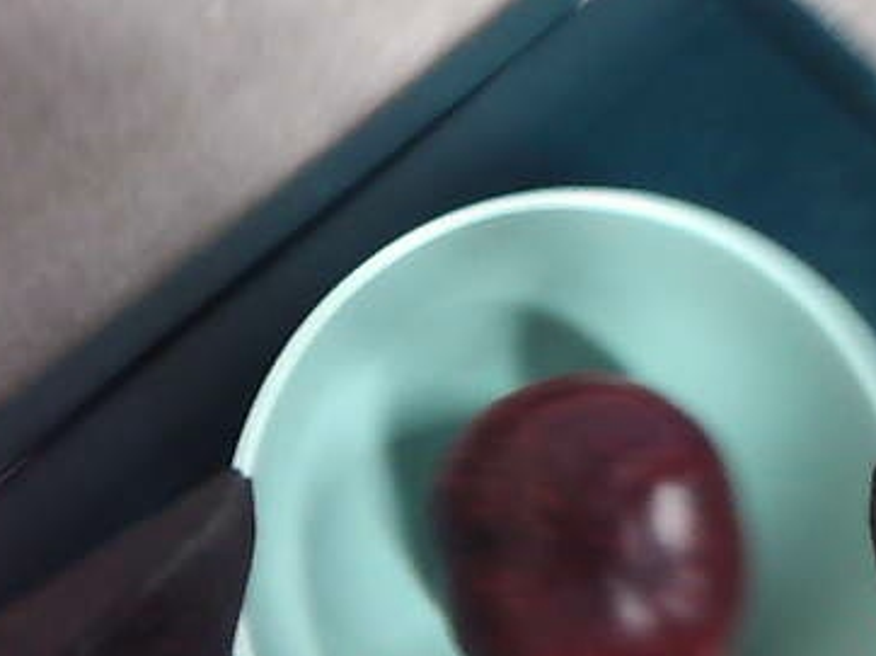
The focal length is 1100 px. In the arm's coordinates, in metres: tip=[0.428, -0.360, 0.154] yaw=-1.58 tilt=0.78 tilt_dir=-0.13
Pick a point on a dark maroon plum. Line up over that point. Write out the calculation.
Dark maroon plum: pixel (589, 533)
Going straight down, the gripper lands at: (528, 569)
Offset right in the image ≈ 0.010 m
Offset up in the image ≈ 0.005 m
Image right, in the arm's axes = (cos(yaw), sin(yaw)) = (cos(-1.58), sin(-1.58)) = (-0.009, -1.000)
Image up, in the arm's axes = (-sin(yaw), cos(yaw)) = (1.000, -0.009)
Move = offset right · image right + offset up · image up = 0.010 · (-0.009, -1.000) + 0.005 · (1.000, -0.009) = (0.005, -0.010) m
Target = tip + move = (0.428, -0.360) + (0.005, -0.010) = (0.433, -0.370) m
Distance to move = √(0.005² + (-0.010)²) = 0.011 m
Lined up before moving (within 0.02 m)? 0.011 < 0.02, so yes
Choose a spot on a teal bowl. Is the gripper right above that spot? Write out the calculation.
Teal bowl: pixel (509, 291)
Going straight down, the gripper lands at: (528, 569)
Offset right in the image ≈ -0.003 m
Offset up in the image ≈ 0.057 m
Image right, in the arm's axes = (cos(yaw), sin(yaw)) = (cos(-1.58), sin(-1.58)) = (-0.009, -1.000)
Image up, in the arm's axes = (-sin(yaw), cos(yaw)) = (1.000, -0.009)
Move = offset right · image right + offset up · image up = -0.003 · (-0.009, -1.000) + 0.057 · (1.000, -0.009) = (0.057, 0.002) m
Target = tip + move = (0.428, -0.360) + (0.057, 0.002) = (0.485, -0.358) m
Distance to move = √(0.057² + 0.002²) = 0.057 m
Lined up (within 0.02 m)? 0.057 ≥ 0.02, so no
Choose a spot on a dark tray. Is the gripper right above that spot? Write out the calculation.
Dark tray: pixel (659, 66)
Going straight down, the gripper lands at: (528, 569)
Offset right in the image ≈ 0.036 m
Offset up in the image ≈ 0.129 m
Image right, in the arm's axes = (cos(yaw), sin(yaw)) = (cos(-1.58), sin(-1.58)) = (-0.009, -1.000)
Image up, in the arm's axes = (-sin(yaw), cos(yaw)) = (1.000, -0.009)
Move = offset right · image right + offset up · image up = 0.036 · (-0.009, -1.000) + 0.129 · (1.000, -0.009) = (0.129, -0.037) m
Target = tip + move = (0.428, -0.360) + (0.129, -0.037) = (0.557, -0.397) m
Distance to move = √(0.129² + (-0.037)²) = 0.134 m
Lined up (within 0.02 m)? 0.134 ≥ 0.02, so no
